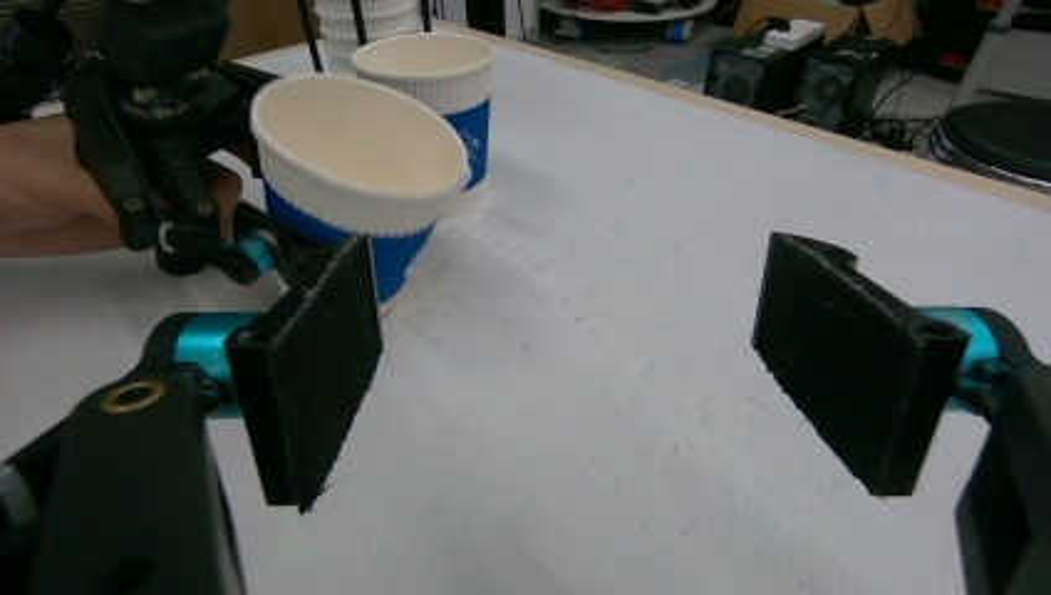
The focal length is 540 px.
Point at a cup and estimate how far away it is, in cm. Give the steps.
Position in the image: (363, 154)
Edges: (298, 229), (405, 95)
Apparent size = √((405 − 298)² + (229 − 95)²) = 171 px
Physical size ≈ 7.2 cm
Depth = focal length × physical size / apparent size = 540 × 7.2 / 171 = 22.7 cm
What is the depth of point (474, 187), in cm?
34.4
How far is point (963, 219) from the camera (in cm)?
32.7
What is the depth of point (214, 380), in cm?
7.8
